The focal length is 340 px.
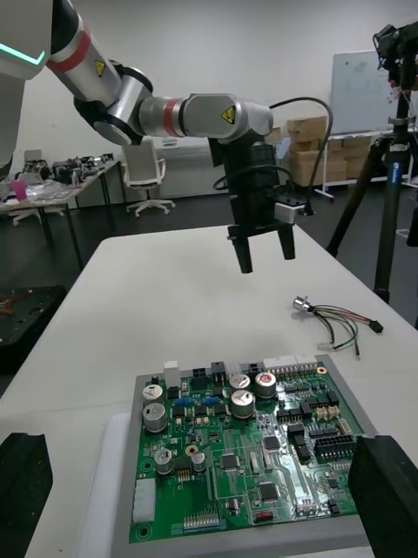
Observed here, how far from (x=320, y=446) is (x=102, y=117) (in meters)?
0.588

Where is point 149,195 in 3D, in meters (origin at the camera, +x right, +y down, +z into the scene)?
(-0.748, -1.151, 4.679)

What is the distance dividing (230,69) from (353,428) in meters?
4.934

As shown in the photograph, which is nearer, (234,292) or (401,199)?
(234,292)

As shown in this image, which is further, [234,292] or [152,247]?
[152,247]

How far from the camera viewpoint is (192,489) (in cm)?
22.7

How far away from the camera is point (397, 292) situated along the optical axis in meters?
2.242

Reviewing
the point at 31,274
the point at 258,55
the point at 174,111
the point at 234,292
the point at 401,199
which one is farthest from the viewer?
the point at 258,55

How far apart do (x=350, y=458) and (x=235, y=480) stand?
82 millimetres

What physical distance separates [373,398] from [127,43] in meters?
4.971

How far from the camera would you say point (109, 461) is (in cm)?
28.4

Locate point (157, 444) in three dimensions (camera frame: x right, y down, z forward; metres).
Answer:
(-0.036, 0.126, 0.261)

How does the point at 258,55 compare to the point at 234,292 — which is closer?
the point at 234,292

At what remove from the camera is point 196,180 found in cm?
482.6

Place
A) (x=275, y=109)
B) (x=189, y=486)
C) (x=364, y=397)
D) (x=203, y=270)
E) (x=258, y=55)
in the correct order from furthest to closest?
(x=275, y=109)
(x=258, y=55)
(x=203, y=270)
(x=364, y=397)
(x=189, y=486)

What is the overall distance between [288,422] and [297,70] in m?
5.091

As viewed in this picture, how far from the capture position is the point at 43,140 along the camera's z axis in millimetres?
4496

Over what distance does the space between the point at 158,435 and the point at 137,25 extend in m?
5.094

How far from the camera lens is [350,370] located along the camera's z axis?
0.531m

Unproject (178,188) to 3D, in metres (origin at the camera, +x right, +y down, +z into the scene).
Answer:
(-0.356, -1.291, 4.848)

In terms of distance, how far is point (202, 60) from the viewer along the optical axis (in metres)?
4.273

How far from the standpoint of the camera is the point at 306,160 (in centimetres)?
447.0

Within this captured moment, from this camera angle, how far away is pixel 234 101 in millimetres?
509
